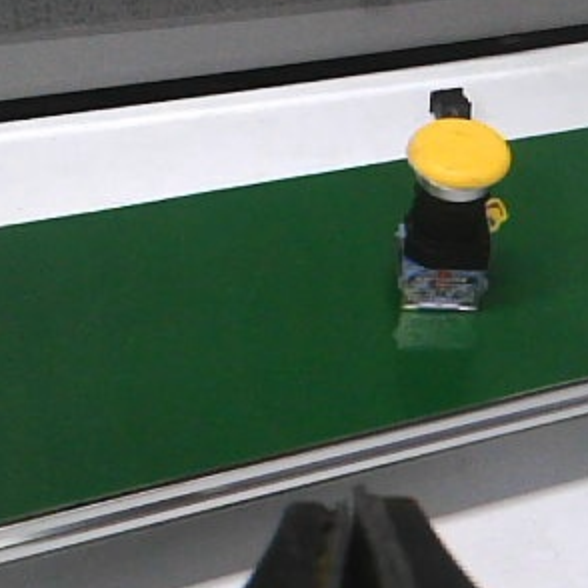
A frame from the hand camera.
Pushing the yellow button near (453, 153) from its left side in the image, would it travel toward the edge or the middle of the photo? -> the edge
If this photo were cropped to just its left half, would most of the yellow button near (453, 153) survive the crop? -> no
